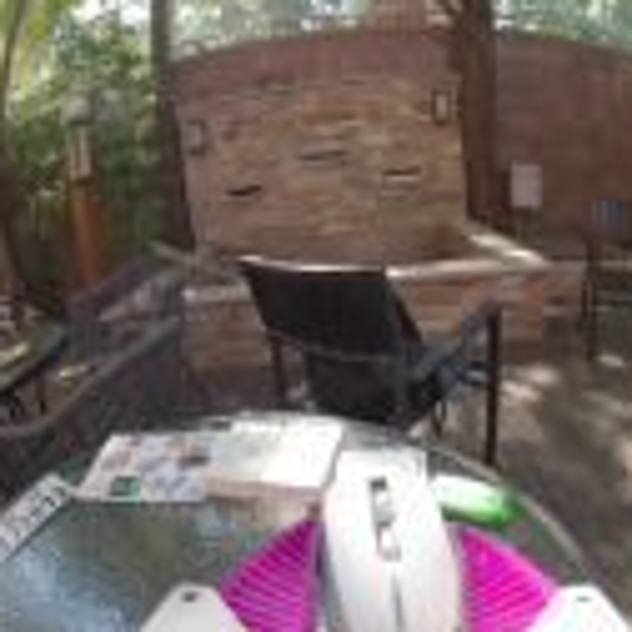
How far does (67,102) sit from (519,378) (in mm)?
3788

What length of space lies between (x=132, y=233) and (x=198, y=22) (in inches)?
87.49

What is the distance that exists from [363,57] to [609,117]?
2.636 meters

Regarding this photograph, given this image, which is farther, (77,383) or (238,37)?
(238,37)

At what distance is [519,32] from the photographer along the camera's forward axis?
335.0cm

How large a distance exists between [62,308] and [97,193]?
5.474 ft

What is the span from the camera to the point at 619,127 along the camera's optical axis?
3.550m

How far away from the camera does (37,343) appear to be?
49.09 inches

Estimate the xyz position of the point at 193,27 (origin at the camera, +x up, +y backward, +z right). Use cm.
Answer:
(288.1, -351.6, -133.6)

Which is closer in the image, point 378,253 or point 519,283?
point 519,283

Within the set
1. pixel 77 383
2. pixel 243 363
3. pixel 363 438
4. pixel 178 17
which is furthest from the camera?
pixel 178 17

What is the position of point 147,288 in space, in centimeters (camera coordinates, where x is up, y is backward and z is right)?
(17.7, -243.8, -98.8)

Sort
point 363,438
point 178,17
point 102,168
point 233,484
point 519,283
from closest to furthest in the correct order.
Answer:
point 233,484 < point 363,438 < point 519,283 < point 102,168 < point 178,17

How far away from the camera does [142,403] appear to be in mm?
903

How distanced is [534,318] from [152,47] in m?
4.068

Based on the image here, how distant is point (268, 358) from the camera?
2.448 m

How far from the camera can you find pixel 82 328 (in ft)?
6.252

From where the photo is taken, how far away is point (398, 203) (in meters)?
3.915

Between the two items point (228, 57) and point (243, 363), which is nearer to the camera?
point (243, 363)

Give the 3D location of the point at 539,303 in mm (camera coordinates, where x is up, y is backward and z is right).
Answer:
(94, -2284, 1265)

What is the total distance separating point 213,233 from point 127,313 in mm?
2000

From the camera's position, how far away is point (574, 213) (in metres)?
3.944

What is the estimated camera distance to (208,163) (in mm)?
3881
